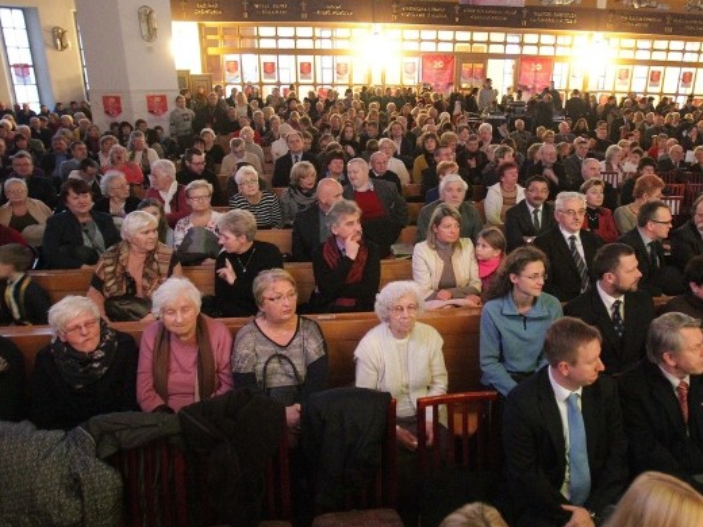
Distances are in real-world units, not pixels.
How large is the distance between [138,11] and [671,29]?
15.6 m

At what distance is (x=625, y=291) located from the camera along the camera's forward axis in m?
3.14

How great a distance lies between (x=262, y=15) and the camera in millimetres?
16574

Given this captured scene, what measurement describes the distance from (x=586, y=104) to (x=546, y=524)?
15616mm

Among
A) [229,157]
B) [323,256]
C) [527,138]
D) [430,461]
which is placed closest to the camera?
[430,461]

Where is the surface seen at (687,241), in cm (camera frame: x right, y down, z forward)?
(279, -19, 427)

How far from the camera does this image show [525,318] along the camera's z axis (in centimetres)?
312

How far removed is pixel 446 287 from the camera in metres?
4.13

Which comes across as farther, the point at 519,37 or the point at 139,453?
the point at 519,37

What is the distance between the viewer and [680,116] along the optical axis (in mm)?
13196

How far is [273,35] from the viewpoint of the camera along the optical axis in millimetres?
18039

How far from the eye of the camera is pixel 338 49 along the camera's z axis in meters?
18.1

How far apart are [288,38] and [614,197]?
14219 millimetres

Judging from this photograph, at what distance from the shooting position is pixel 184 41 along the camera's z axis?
57.4 ft

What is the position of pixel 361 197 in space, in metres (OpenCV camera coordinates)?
(0.12, -0.66, 5.45)

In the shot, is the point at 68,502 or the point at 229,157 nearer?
the point at 68,502

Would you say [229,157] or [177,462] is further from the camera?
[229,157]

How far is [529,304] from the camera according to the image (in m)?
3.12

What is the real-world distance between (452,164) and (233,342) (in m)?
3.71

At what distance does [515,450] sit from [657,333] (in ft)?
2.87

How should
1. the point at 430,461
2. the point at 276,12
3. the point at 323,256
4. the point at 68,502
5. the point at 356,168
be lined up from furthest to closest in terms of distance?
the point at 276,12 → the point at 356,168 → the point at 323,256 → the point at 430,461 → the point at 68,502

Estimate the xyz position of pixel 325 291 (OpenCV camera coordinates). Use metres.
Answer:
(-0.18, 0.20, 4.17)

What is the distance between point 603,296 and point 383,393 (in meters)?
1.60
